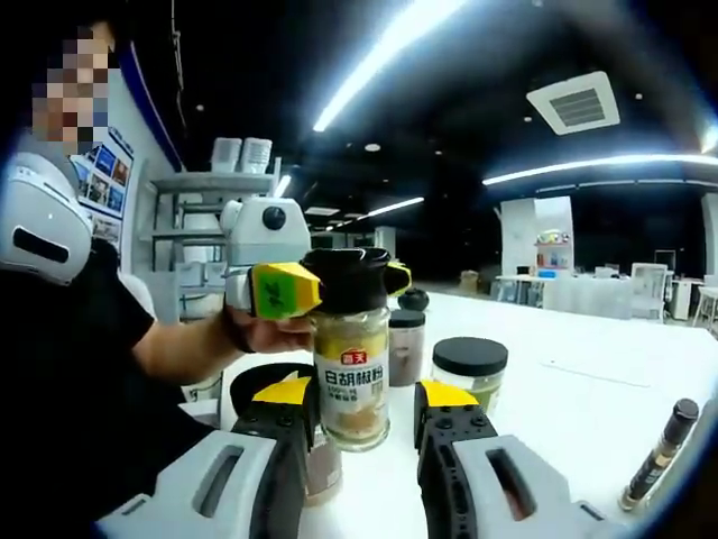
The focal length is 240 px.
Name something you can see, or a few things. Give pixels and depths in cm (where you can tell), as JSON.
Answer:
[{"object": "dark jar", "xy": [405, 346], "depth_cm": 37.2}, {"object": "green-filled jar", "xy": [470, 368], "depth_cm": 18.8}, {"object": "white pepper jar", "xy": [352, 371], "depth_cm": 10.5}, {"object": "white table", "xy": [583, 393]}]

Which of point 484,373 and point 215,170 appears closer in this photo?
point 484,373

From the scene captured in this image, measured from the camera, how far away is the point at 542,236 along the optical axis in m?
3.077

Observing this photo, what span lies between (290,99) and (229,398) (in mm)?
2724

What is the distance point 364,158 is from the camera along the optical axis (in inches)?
138.99

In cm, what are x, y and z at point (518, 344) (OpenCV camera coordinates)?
(40.5, 19.0, 50.3)

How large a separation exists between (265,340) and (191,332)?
135 millimetres

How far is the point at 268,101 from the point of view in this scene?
6.411 feet

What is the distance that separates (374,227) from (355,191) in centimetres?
104.3

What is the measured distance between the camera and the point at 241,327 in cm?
22.1

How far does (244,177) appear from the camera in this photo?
6.438ft

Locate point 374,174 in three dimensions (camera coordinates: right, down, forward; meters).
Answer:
(0.192, -1.785, 4.126)

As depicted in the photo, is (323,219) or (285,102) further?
(323,219)

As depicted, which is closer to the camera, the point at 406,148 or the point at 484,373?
the point at 484,373

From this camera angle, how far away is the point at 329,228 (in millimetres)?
5613

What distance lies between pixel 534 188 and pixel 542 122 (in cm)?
272.0

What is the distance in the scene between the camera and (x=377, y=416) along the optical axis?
0.109 metres

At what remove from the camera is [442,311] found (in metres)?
0.951
